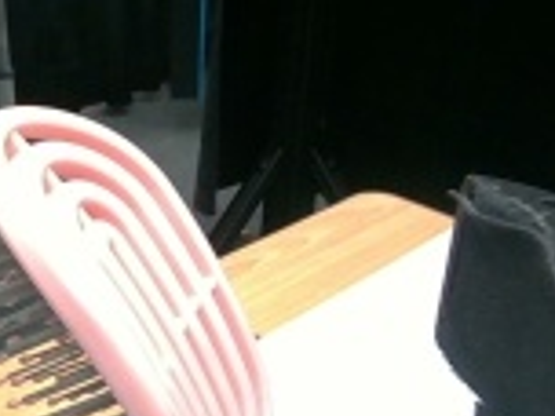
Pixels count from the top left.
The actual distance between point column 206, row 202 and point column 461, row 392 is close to 129 cm.
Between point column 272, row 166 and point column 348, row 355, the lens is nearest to point column 348, row 355.
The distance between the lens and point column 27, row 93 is 231 cm.
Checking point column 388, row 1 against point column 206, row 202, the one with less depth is point column 388, row 1.
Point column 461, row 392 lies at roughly 42 cm from the camera.
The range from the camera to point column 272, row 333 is 45 cm.
